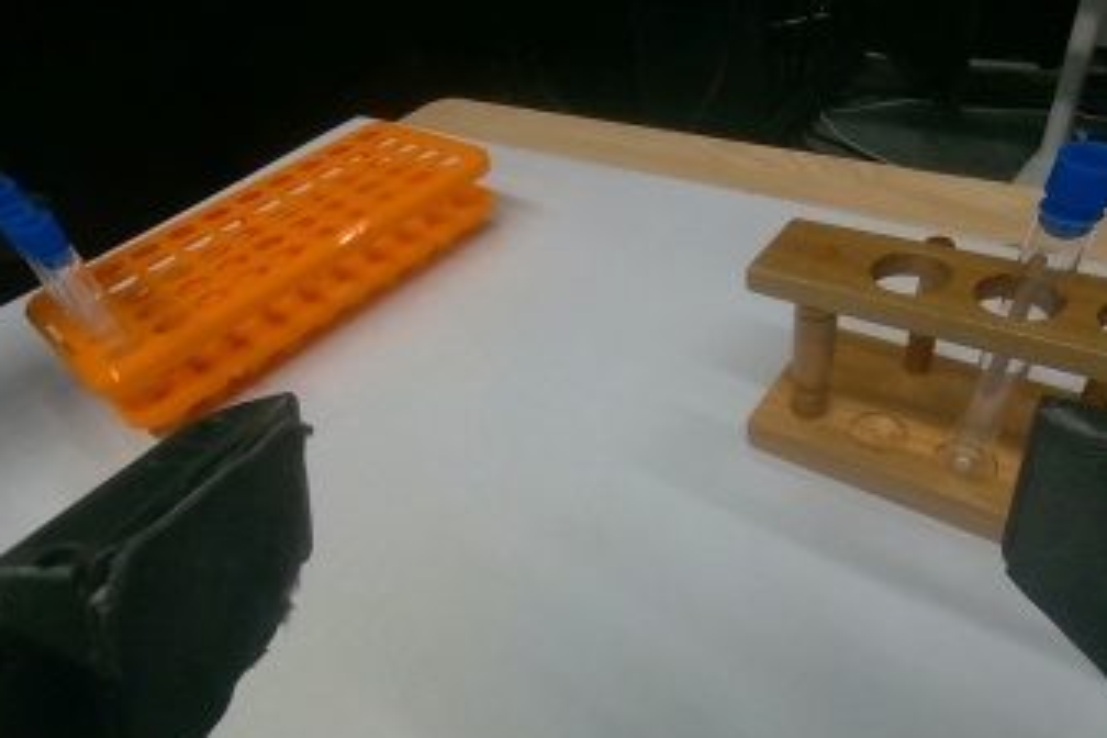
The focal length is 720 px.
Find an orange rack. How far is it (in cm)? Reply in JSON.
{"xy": [235, 284], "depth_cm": 35.9}
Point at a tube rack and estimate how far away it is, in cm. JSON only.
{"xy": [858, 413], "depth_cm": 26.8}
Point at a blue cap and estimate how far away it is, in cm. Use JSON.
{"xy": [1095, 166], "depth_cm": 16.8}
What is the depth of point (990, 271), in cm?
20.7
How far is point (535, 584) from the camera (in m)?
0.255
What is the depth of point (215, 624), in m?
0.068
